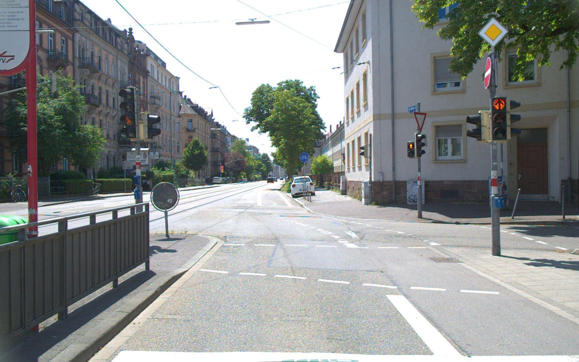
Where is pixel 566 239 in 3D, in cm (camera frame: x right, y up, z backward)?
(641, -137, -1148)

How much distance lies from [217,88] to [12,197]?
1649cm

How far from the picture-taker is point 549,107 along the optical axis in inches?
802

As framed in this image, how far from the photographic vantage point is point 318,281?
734 cm

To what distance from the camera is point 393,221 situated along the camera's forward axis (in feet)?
57.0

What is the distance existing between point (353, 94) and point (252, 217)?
556 inches

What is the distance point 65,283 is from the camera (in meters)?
4.77

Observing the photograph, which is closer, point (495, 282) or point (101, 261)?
point (101, 261)

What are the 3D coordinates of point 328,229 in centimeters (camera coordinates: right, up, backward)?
(99, -141, -1414)

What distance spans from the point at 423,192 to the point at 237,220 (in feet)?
31.0

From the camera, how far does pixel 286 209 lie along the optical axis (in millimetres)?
24116

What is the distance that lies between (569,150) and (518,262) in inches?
529

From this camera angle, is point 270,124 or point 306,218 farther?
point 270,124

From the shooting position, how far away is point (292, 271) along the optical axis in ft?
26.5

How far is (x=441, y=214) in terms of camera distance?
18.7 metres

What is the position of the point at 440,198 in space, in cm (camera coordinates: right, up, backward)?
(672, -88, -2232)

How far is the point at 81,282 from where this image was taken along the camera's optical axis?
5.13 metres

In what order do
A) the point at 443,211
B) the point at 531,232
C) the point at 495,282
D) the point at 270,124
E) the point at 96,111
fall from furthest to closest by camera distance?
the point at 270,124, the point at 96,111, the point at 443,211, the point at 531,232, the point at 495,282

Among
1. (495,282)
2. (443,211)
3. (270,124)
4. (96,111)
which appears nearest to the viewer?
(495,282)

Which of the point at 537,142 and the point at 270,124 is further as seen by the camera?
the point at 270,124

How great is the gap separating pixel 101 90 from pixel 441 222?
166 ft

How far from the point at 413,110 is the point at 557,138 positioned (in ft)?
21.9

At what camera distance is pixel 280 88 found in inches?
2370
